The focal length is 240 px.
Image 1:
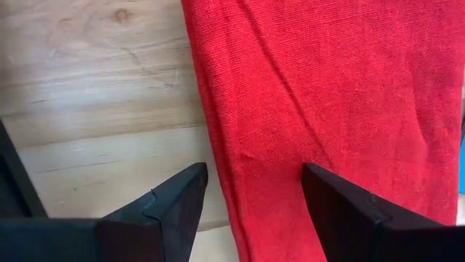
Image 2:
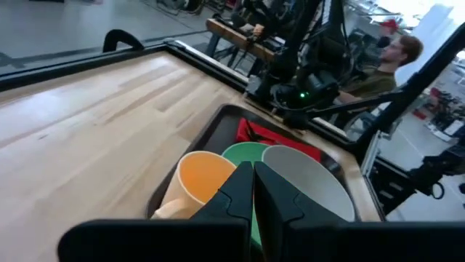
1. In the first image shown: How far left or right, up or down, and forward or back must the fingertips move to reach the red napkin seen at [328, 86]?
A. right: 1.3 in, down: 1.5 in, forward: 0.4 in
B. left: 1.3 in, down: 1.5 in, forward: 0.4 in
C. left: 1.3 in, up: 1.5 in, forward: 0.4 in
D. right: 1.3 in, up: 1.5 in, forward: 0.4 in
D.
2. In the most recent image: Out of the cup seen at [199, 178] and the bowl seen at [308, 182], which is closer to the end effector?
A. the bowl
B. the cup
B.
